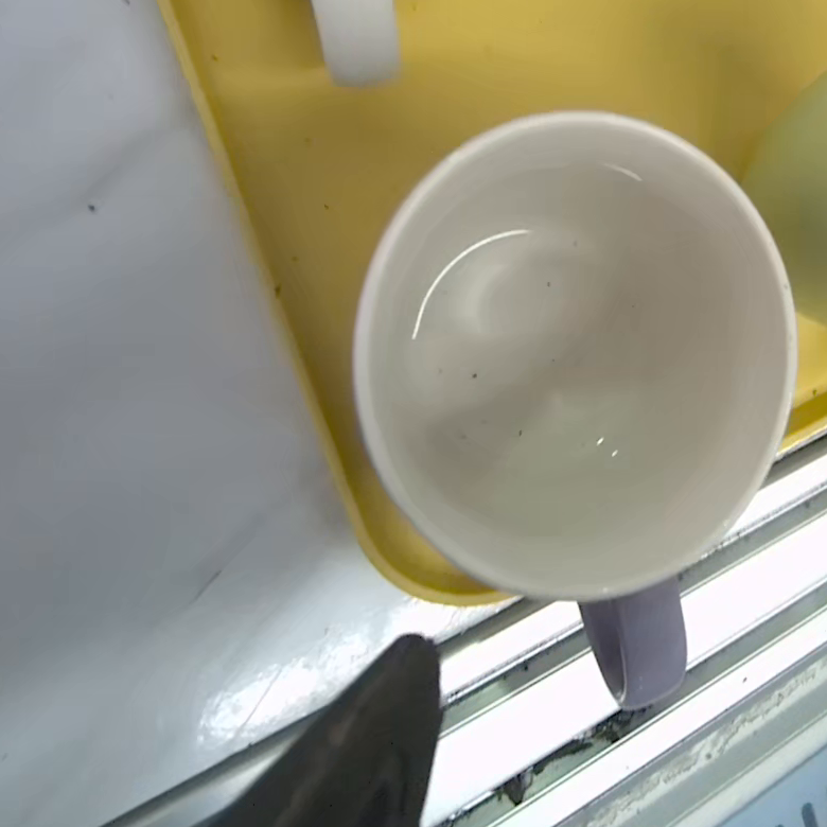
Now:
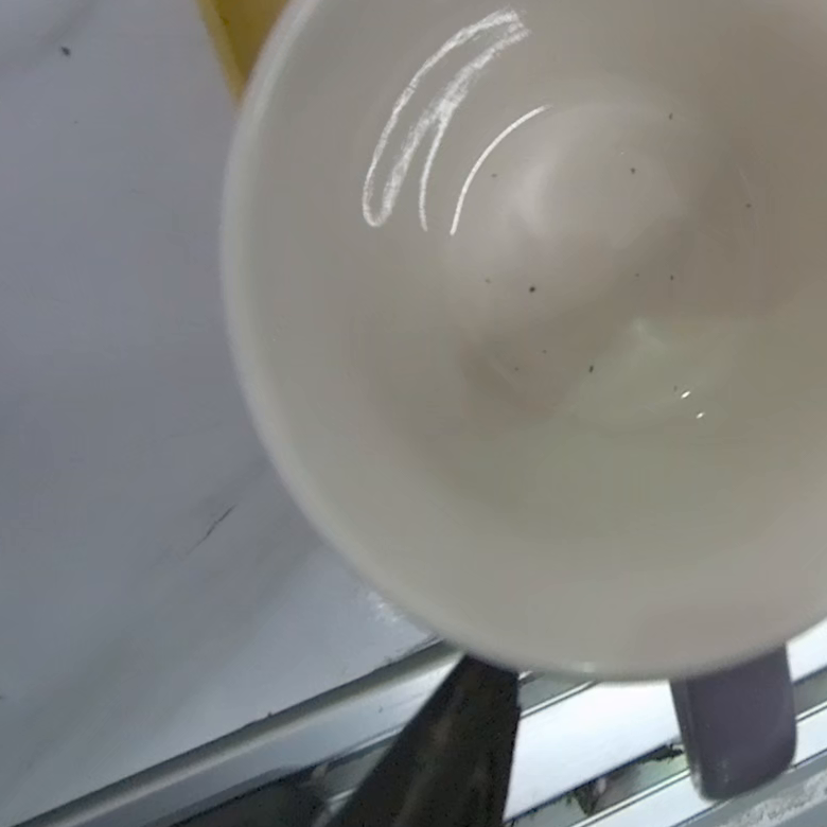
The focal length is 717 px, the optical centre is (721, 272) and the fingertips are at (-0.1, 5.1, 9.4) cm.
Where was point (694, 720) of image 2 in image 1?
[615, 647]
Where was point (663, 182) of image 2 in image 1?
[570, 293]
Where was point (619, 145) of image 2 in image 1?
[538, 266]
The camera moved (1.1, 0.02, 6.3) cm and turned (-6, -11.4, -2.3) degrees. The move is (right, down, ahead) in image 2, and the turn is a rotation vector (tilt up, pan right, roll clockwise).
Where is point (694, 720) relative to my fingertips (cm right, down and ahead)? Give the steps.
Same point in image 1: (615, 647)
Lens distortion: small
Corrected for the turn = (615, 647) rotated by (6, 11.4, 2.3) degrees = (747, 551)
Disparity in y = 551 − 720 = -169 px
Pixels from centre = 551 − 272 = 279 px
Depth = (focal length × move down − pixels from centre × move ahead) / disparity = (717 × 0.02 − 279 × 6.3) / (-169) = (14.34 − 1757.7) / (-169) = -1743.36 / (-169) = 10.3 cm
Right of the camera ≈ -0.4 cm
Down from the camera ≈ 6.0 cm
From the fingertips = (right, down, depth) − fingertips = (-0.4, 6.0, 10.3) − (-0.1, 5.1, 9.4) = (-0.3, 0.9, 0.9) cm
Between the fingers? maybe
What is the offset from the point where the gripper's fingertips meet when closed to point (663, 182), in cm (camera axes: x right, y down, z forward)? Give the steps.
Same point in image 1: (570, 293)
Lens distortion: small
Corrected for the turn = (570, 293) rotated by (6, 11.4, 2.3) degrees = (716, 215)
Disparity in x = 716 − 663 = 53 px
Pixels from centre = 716 − 721 = -5 px
Depth = (focal length × move right − pixels from centre × move ahead) / disparity = (717 × 1.1 − (-5) × 6.3) / 53 = (788.7 − (-31.5)) / 53 = 820.2 / 53 = 15.5 cm
Right of the camera ≈ -1.3 cm
Down from the camera ≈ -1.8 cm
From the fingertips = (right, down, depth) − fingertips = (-1.3, -1.8, 15.5) − (-0.1, 5.1, 9.4) = (-1.2, -6.9, 6.1) cm
Between the fingers? no
